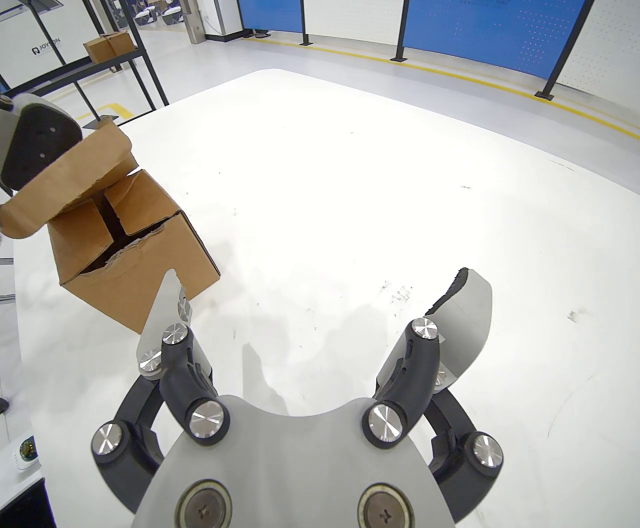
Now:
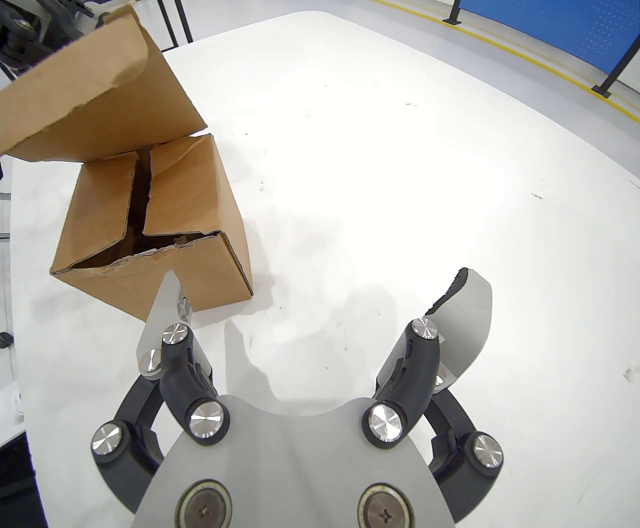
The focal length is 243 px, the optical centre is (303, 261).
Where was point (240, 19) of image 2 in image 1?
[211, 81]
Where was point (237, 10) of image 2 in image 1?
[208, 74]
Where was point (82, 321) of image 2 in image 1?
[79, 342]
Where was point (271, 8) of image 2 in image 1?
[238, 69]
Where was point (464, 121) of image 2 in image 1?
[398, 137]
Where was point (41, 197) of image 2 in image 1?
[38, 246]
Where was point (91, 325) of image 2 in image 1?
[87, 344]
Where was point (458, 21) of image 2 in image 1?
[404, 58]
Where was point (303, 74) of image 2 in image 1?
[262, 120]
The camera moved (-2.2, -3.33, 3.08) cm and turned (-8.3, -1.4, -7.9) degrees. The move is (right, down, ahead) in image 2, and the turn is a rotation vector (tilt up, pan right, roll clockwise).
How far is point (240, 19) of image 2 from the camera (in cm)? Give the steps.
In image 1: (211, 81)
Lens distortion: too large to triangulate
Depth by eye ≈ 211.7 cm
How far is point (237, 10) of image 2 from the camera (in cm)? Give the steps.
In image 1: (208, 74)
Lens distortion: too large to triangulate
Depth by eye ≈ 224.9 cm
